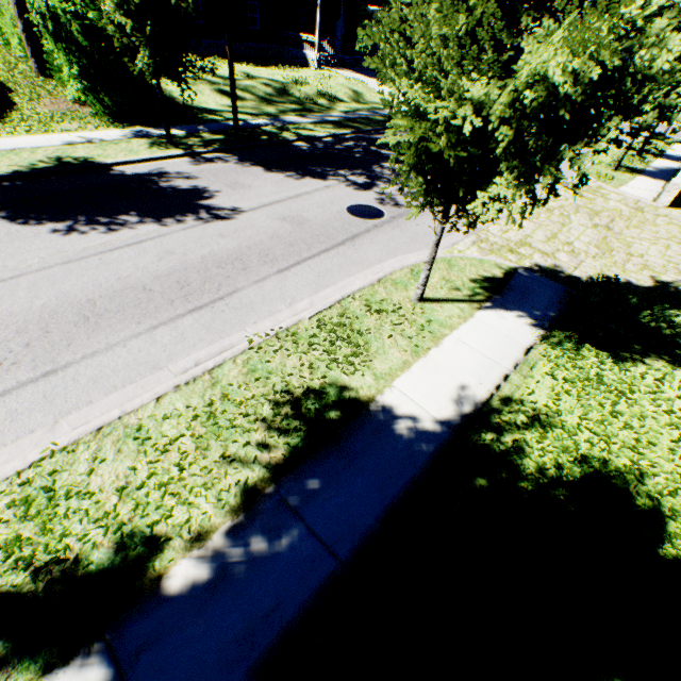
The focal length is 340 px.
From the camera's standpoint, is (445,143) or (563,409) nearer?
(445,143)

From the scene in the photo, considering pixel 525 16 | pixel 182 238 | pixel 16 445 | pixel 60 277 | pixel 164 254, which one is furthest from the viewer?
pixel 182 238

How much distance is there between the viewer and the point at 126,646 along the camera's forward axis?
2.78m

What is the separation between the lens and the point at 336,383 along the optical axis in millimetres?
5012

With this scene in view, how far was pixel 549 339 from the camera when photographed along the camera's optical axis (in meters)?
6.35

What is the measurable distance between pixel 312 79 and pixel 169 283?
23620mm

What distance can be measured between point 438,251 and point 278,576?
7.62m

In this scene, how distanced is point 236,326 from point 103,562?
3.55 meters

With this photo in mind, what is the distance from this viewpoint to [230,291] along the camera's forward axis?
650 cm

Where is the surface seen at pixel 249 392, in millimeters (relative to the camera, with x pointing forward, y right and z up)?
(4668, -1247, -707)

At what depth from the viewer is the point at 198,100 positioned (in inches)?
664

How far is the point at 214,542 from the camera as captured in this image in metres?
3.38

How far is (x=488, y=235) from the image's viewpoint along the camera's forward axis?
9570mm

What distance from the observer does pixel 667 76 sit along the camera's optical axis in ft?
11.7

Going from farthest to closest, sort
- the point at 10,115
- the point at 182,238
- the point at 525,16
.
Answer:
the point at 10,115
the point at 182,238
the point at 525,16

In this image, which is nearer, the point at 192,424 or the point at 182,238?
the point at 192,424

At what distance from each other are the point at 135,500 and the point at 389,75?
6.24 m

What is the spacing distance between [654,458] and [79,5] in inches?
897

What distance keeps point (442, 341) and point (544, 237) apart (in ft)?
20.9

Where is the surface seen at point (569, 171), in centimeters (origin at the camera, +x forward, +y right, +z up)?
(1588, 1070, 787)

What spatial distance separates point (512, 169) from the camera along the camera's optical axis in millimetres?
4109

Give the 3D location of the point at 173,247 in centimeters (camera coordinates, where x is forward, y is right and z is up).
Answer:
(736, -360, 201)

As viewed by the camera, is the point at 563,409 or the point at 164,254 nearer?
the point at 563,409
